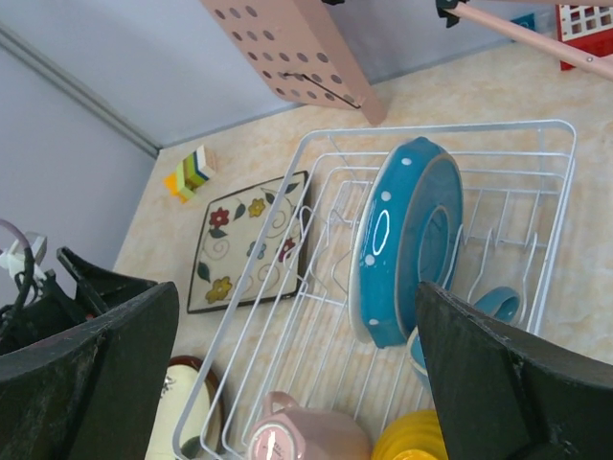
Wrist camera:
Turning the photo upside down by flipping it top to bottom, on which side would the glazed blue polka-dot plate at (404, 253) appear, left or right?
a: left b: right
b: right
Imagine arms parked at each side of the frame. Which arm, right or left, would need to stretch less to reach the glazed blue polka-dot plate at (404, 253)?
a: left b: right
b: right
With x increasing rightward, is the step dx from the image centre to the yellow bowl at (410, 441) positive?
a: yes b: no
a: yes
